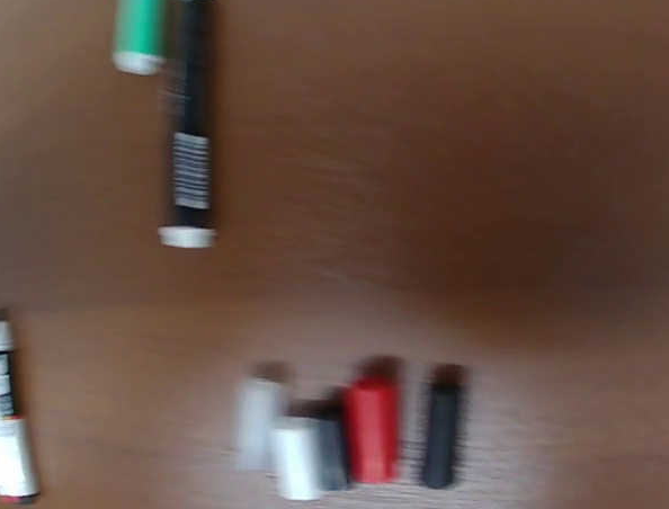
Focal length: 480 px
(1) Measured from the camera, is pixel (351,485) farther than pixel (116,395)? Write 1 for yes and 0 for no.
Solution: 0
(2) Measured from the camera, is pixel (44,55) farther than pixel (238,465)? Write 1 for yes and 0 for no.
Solution: 1
(3) Measured from the camera, is pixel (185,207) farther than pixel (650,196)? Write 1 for yes and 0 for no.
Solution: 1
(4) What is the true 3D distance from pixel (238,465) to pixel (116,395) in meters?
Solution: 0.075 m
